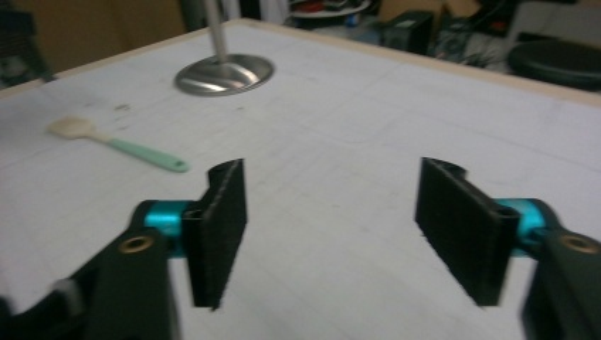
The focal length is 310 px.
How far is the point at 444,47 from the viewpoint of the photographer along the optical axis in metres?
1.619

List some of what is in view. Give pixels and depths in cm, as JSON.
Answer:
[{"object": "brush", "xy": [116, 145], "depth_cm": 32.3}]

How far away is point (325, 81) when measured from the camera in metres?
0.426

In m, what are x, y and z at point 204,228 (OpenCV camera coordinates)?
(-0.021, 0.013, 0.067)

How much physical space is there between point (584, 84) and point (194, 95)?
3.555 feet

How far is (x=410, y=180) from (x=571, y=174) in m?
0.138

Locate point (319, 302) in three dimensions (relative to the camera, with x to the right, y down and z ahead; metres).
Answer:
(0.012, 0.081, 0.186)

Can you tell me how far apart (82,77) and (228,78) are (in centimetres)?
24.6

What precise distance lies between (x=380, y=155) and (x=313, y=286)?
0.491 ft

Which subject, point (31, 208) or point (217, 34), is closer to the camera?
point (31, 208)

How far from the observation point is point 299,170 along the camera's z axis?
0.281 meters

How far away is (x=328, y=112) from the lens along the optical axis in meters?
0.360

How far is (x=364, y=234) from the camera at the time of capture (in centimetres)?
22.3

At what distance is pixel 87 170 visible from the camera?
29.4cm

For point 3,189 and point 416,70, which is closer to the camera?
point 3,189

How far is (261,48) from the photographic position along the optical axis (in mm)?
543

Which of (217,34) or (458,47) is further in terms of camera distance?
(458,47)

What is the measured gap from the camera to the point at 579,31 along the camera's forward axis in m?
1.489
